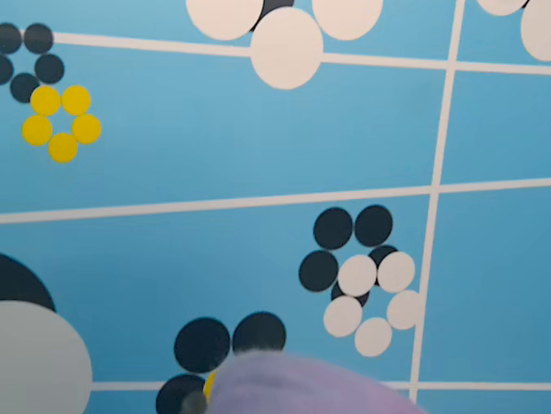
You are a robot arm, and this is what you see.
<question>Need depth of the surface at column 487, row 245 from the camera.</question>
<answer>371 millimetres</answer>
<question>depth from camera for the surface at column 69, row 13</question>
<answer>251 millimetres</answer>
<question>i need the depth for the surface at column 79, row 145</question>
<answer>274 millimetres</answer>
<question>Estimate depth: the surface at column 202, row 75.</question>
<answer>282 millimetres</answer>
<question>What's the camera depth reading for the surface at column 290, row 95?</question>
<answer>300 millimetres</answer>
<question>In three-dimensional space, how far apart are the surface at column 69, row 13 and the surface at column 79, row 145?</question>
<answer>63 millimetres</answer>
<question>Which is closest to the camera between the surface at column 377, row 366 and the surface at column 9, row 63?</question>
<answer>The surface at column 9, row 63</answer>
